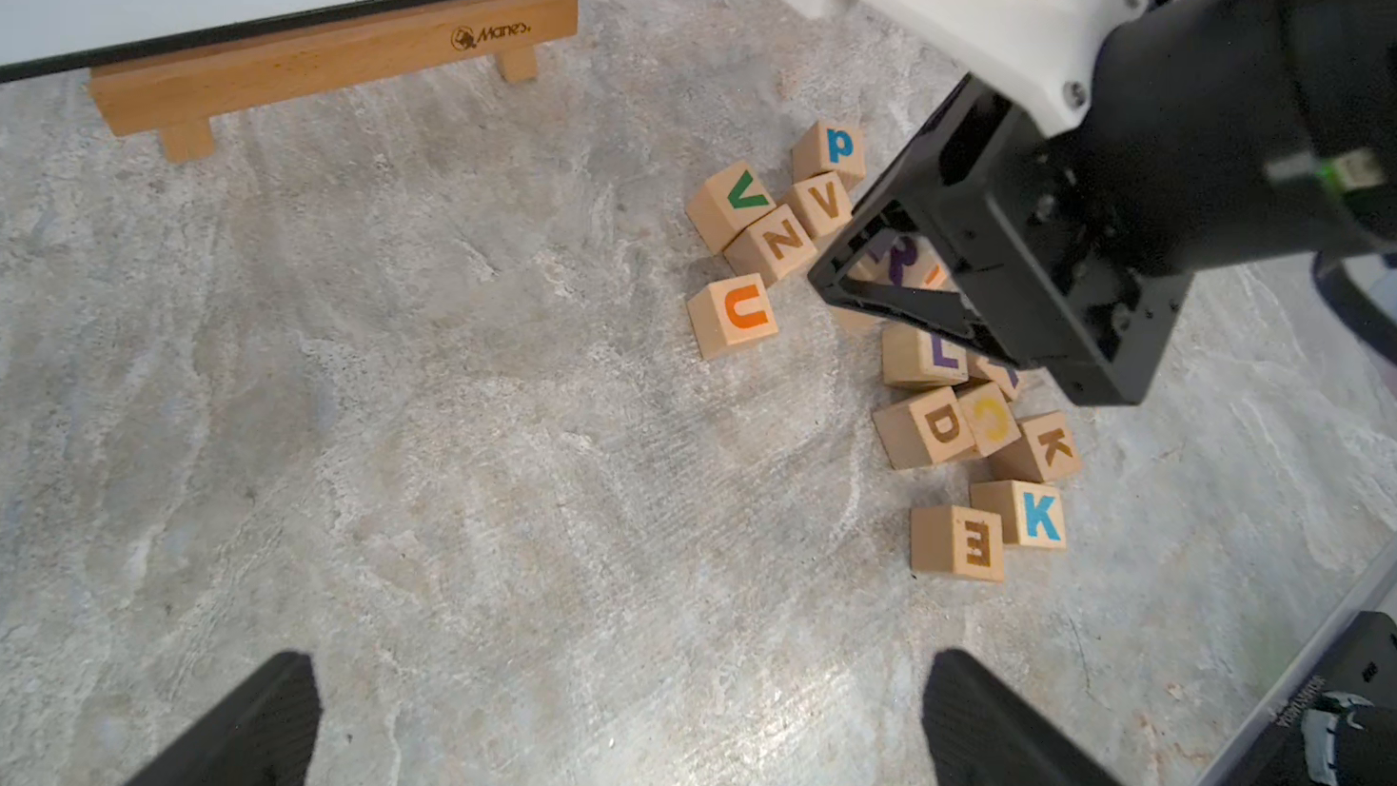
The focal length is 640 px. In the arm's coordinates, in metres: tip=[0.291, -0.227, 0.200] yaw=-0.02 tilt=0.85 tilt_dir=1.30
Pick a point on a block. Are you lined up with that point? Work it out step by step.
Block: pixel (730, 311)
Going straight down, the gripper lands at: (500, 600)
Offset right in the picture ≈ 0.097 m
Offset up in the picture ≈ 0.118 m
Picture right, in the arm's axes = (cos(yaw), sin(yaw)) = (cos(-0.02), sin(-0.02)) = (1.000, -0.020)
Picture up, in the arm's axes = (-sin(yaw), cos(yaw)) = (0.020, 1.000)
Move = offset right × picture right + offset up × picture up = 0.097 × (1.000, -0.020) + 0.118 × (0.020, 1.000) = (0.099, 0.116) m
Target = tip + move = (0.291, -0.227) + (0.099, 0.116) = (0.390, -0.111) m
Length of the move = √(0.099² + 0.116²) = 0.153 m
Lined up (within 0.02 m)? 0.153 ≥ 0.02, so no
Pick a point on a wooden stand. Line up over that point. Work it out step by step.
Wooden stand: pixel (166, 93)
Going straight down, the gripper lands at: (500, 600)
Offset right in the picture ≈ -0.137 m
Offset up in the picture ≈ 0.166 m
Picture right, in the arm's axes = (cos(yaw), sin(yaw)) = (cos(-0.02), sin(-0.02)) = (1.000, -0.020)
Picture up, in the arm's axes = (-sin(yaw), cos(yaw)) = (0.020, 1.000)
Move = offset right × picture right + offset up × picture up = -0.137 × (1.000, -0.020) + 0.166 × (0.020, 1.000) = (-0.134, 0.169) m
Target = tip + move = (0.291, -0.227) + (-0.134, 0.169) = (0.157, -0.058) m
Length of the move = √((-0.134)² + 0.169²) = 0.216 m
Lined up before the move (within 0.02 m)? 0.216 ≥ 0.02, so no
